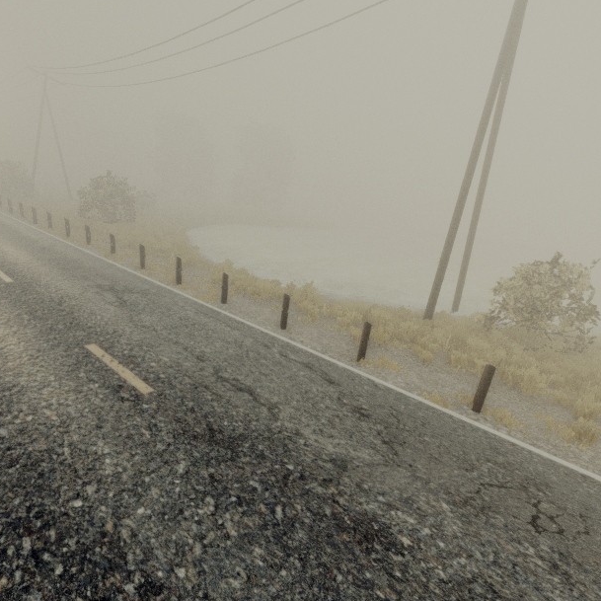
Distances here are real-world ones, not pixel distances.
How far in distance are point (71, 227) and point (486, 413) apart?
962 inches

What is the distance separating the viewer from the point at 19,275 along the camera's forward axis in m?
9.77

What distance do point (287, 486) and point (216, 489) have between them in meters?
0.84

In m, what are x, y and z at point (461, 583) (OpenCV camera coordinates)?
(1.56, 2.75, 3.01)

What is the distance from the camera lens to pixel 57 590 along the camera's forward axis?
2.62m

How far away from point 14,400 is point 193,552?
3726 mm

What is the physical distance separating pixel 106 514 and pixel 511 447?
5831mm

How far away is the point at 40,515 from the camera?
3.17 m

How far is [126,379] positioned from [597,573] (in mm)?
6683

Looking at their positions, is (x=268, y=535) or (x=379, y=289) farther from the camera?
(x=379, y=289)

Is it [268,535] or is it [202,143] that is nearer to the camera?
[268,535]

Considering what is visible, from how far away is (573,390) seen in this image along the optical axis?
25.1 feet

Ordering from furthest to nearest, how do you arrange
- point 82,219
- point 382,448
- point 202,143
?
1. point 202,143
2. point 82,219
3. point 382,448

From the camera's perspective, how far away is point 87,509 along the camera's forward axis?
10.7 ft

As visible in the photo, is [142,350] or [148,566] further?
[142,350]

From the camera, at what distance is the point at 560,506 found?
4082 mm

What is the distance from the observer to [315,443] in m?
4.56

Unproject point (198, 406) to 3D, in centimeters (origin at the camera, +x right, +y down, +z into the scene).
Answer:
(-162, 169, 502)

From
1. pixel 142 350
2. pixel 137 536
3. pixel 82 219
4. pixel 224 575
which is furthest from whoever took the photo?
pixel 82 219

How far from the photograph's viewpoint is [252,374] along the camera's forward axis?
6.14m

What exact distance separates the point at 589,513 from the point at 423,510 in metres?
2.32

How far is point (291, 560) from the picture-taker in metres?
3.03
